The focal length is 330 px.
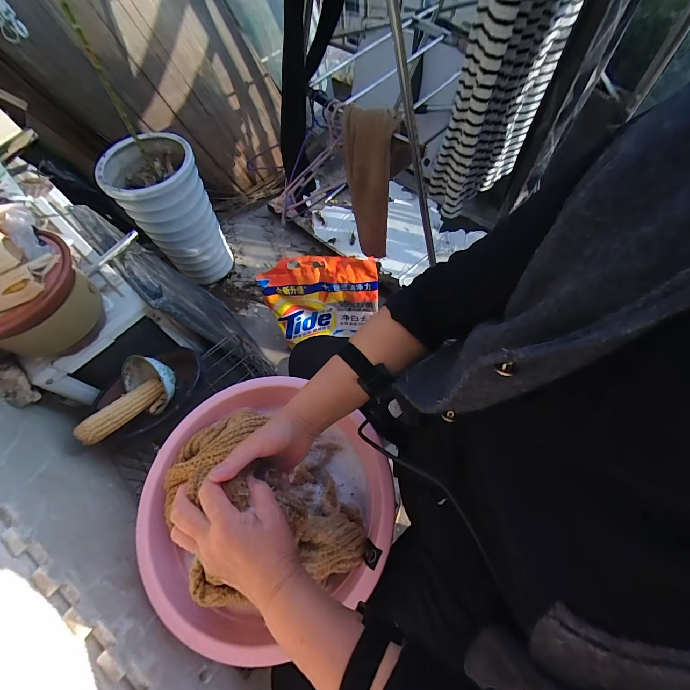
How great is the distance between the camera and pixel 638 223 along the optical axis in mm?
173

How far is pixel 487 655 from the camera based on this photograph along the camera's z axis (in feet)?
1.136

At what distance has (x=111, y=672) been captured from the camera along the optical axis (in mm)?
355

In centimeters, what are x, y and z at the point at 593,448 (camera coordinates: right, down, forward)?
(14.8, 6.2, 19.8)

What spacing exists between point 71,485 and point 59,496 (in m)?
0.051

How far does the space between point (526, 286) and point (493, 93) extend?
0.500m

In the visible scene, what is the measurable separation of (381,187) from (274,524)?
0.813m

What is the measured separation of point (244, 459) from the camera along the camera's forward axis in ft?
1.150

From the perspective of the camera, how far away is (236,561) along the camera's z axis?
0.301 m

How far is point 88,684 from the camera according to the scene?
33.6 cm

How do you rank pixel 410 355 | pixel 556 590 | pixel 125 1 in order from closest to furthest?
1. pixel 556 590
2. pixel 410 355
3. pixel 125 1

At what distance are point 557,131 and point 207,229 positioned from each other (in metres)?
1.034

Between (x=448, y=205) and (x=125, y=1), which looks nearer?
(x=448, y=205)

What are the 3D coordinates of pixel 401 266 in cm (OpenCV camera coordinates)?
(21.6, -30.0, 127.5)

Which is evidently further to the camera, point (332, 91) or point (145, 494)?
point (332, 91)

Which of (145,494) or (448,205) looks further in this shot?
(448,205)

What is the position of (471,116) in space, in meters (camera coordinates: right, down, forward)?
(0.213, -0.386, 0.562)

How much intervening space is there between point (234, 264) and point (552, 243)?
1.321 metres

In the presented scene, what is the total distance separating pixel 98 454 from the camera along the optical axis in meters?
0.650

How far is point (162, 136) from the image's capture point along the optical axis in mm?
1018

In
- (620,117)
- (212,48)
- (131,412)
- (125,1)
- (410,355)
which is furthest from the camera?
(212,48)

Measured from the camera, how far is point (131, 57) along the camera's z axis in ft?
3.296

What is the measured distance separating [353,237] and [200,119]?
69.3 cm
